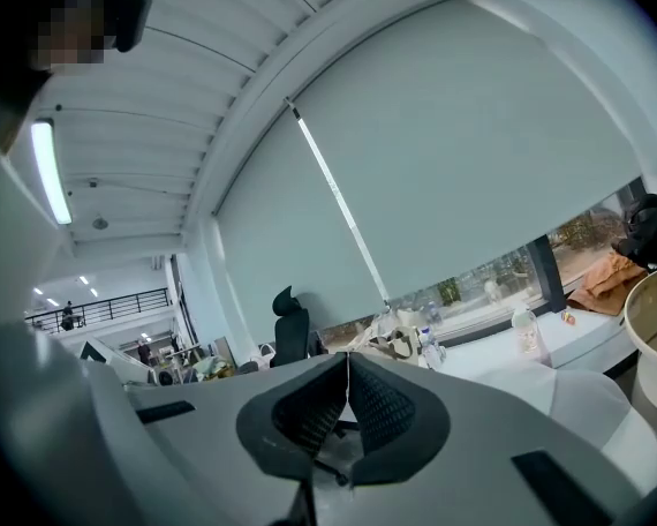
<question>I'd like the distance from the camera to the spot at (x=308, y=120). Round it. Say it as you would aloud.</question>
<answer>one hundred twelve centimetres</answer>
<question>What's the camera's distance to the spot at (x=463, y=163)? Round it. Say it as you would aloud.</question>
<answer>sixty-one centimetres</answer>
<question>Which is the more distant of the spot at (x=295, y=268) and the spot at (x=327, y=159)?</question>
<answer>the spot at (x=295, y=268)</answer>
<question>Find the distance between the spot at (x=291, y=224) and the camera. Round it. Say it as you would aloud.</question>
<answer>one hundred twenty-eight centimetres</answer>
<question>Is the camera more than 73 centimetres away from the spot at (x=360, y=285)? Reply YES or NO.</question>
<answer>YES</answer>
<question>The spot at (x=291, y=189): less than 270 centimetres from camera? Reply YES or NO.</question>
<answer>YES</answer>
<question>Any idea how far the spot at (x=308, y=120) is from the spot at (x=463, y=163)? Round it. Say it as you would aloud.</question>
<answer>one hundred thirteen centimetres</answer>
